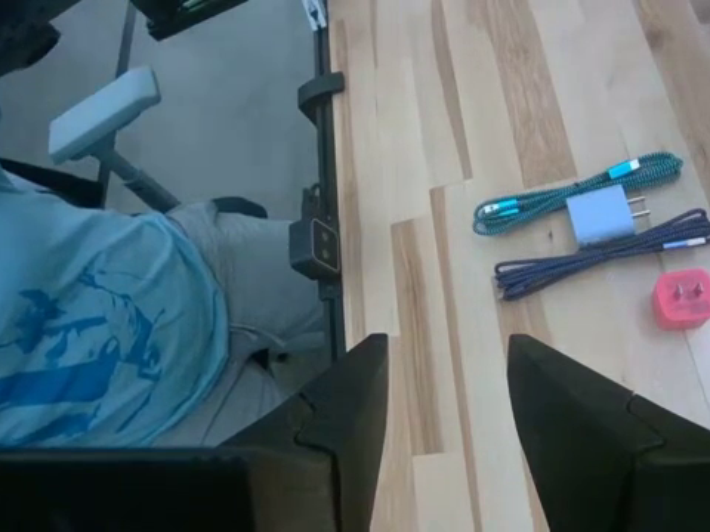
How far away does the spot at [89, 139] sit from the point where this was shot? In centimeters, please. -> 85.3
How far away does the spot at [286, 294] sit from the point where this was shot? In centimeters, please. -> 59.1
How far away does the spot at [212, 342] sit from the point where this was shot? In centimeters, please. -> 54.8
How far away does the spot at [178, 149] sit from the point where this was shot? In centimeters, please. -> 195.7
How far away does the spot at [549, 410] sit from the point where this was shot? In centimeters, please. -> 8.0
